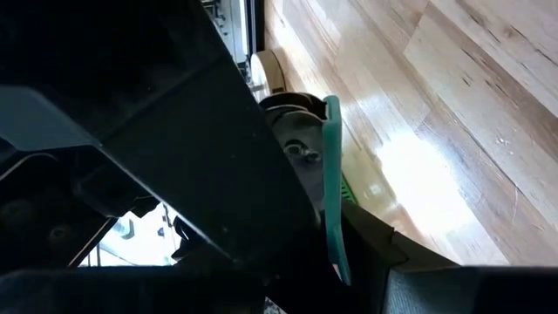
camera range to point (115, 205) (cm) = 11
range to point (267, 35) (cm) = 57
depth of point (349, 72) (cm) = 32
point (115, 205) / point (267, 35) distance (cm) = 53
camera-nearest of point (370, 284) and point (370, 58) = point (370, 284)
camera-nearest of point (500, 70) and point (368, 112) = point (500, 70)
